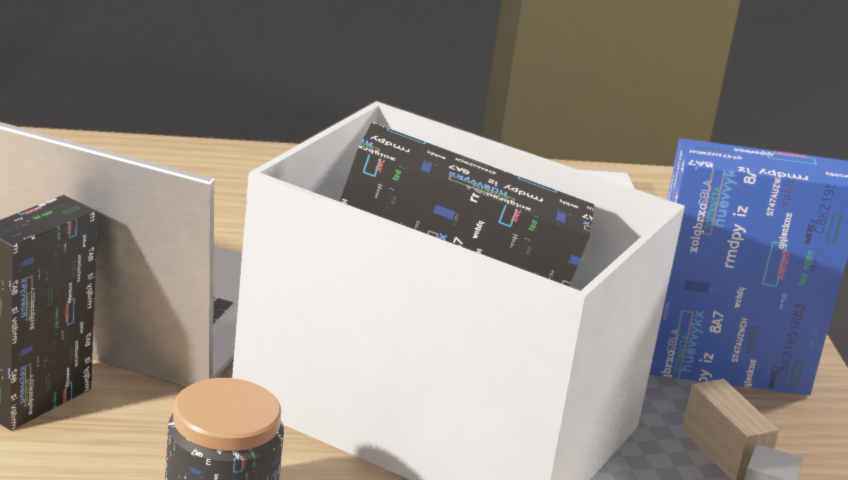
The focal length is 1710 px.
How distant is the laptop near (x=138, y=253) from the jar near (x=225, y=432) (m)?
0.23

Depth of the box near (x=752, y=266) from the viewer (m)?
1.54

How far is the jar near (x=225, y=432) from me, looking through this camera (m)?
1.26

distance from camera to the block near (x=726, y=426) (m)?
1.46

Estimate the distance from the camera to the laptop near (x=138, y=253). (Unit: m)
1.43

